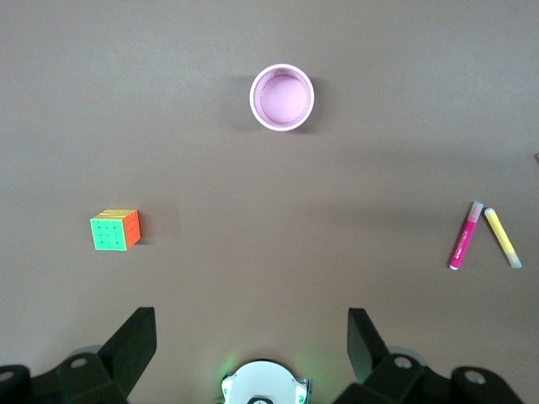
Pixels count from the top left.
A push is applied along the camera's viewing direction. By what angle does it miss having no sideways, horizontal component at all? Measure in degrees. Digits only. 17
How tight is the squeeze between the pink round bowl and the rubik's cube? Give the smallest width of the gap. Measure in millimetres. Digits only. 290
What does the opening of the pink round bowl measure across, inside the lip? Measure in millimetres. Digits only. 81
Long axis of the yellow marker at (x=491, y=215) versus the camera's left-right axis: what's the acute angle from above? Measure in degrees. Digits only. 56
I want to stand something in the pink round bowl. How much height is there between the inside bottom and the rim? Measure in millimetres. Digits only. 91
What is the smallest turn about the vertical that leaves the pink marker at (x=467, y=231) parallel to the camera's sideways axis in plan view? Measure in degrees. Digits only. 78
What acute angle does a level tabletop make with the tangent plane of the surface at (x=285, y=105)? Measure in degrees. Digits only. 2
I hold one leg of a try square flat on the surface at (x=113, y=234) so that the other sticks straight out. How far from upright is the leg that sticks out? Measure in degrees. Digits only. 1
